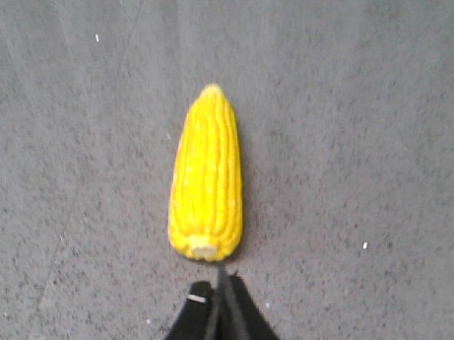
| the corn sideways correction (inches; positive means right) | -0.3 |
